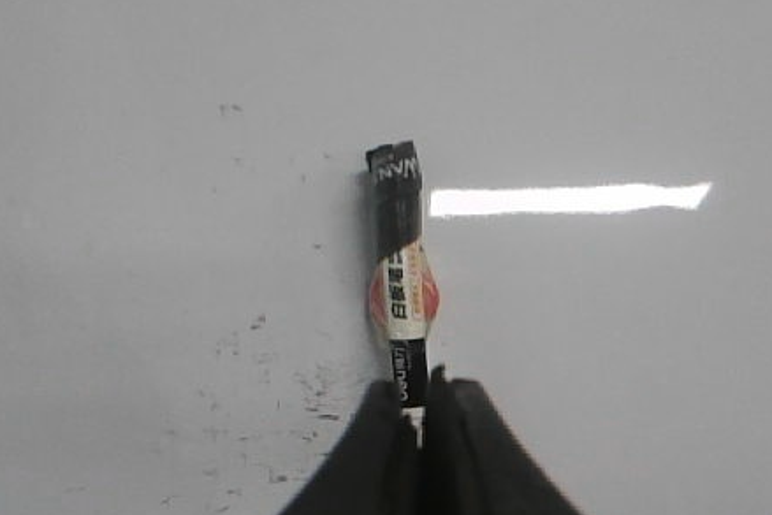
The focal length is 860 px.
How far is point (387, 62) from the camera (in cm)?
36.7
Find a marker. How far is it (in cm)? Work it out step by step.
Location: (401, 292)
Edge pixels: (369, 284), (434, 283)
Size in the image = √((434 - 369)² + (284 - 283)²) = 65 px
True size ≈ 2.7 cm
Distance = focal length × true size / size in the image = 860 × 2.7 / 65 = 35.7 cm
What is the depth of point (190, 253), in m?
0.36
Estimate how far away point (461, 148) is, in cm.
37.1
